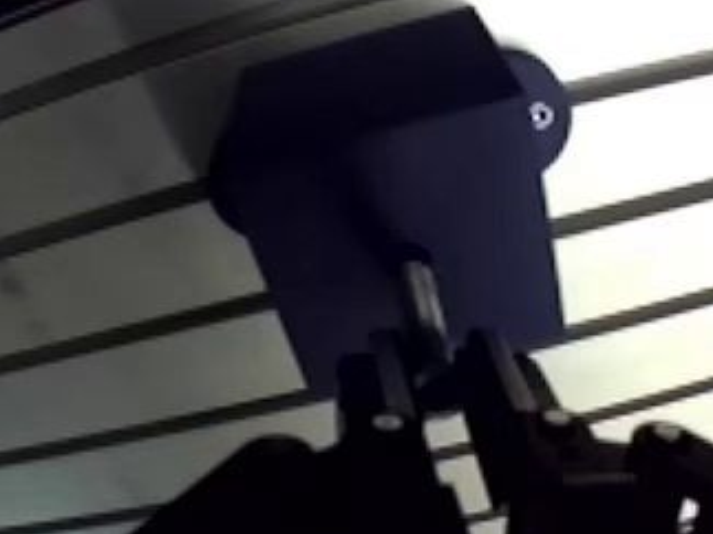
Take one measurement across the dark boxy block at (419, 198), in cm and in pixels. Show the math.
Real size ≈ 7.6 cm
Edge pixels: (247, 241), (549, 166)
Size in the image = √((549 − 247)² + (241 − 166)²) = 311 px
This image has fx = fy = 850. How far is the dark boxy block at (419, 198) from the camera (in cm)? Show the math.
Depth = focal length × real size / size in the image = 850 × 7.6 / 311 = 20.8 cm
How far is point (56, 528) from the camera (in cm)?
39.4
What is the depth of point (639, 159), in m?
0.272
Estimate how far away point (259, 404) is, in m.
0.343
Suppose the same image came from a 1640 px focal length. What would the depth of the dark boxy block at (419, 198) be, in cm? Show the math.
Depth = focal length × real size / size in the image = 1640 × 7.6 / 311 = 40.1 cm
